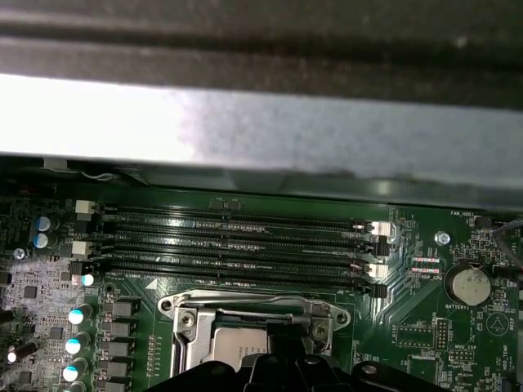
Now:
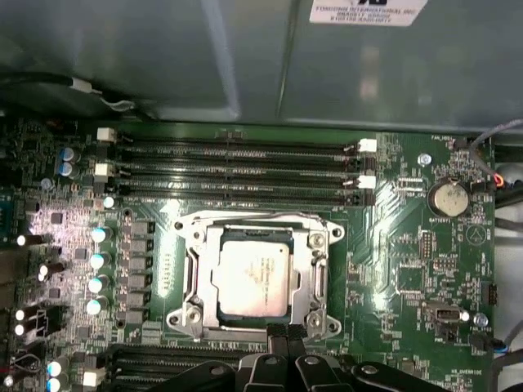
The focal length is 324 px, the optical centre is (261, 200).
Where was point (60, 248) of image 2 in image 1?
[33, 326]
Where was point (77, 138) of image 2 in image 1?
[55, 202]
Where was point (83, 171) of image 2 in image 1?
[62, 240]
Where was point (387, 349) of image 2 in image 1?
out of view
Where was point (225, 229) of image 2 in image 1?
[218, 313]
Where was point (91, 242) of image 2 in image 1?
[68, 322]
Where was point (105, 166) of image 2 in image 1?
[84, 244]
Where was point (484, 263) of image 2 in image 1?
[505, 356]
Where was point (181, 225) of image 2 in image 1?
[168, 305]
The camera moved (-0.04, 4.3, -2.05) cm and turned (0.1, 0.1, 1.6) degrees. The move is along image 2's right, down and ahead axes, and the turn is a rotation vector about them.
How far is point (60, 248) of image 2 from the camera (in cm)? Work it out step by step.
Same point in image 1: (33, 326)
Lens distortion: small
Without the rotation = (33, 326) rotated by (-0.1, -0.1, -1.6) degrees = (36, 333)
Parallax in y = 333 - 248 = 85 px
Pixels from centre = 333 - 200 = 133 px
Depth = (focal length · move down - pixels from centre · move ahead) / parallax = (324 · 4.3 - 133 · (-2.05)) / 85 = (1393.2 - (-272.65)) / 85 = 1665.85 / 85 = 19.6 cm
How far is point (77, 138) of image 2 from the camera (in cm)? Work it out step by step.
Same point in image 1: (55, 202)
Lens distortion: small
Without the rotation = (55, 202) rotated by (-0.1, -0.1, -1.6) degrees = (54, 208)
Parallax in y = 208 - 138 = 70 px
Pixels from centre = 208 - 200 = 8 px
Depth = (focal length · move down - pixels from centre · move ahead) / parallax = (324 · 4.3 - 8 · (-2.05)) / 70 = (1393.2 - (-16.4)) / 70 = 1409.6 / 70 = 20.1 cm
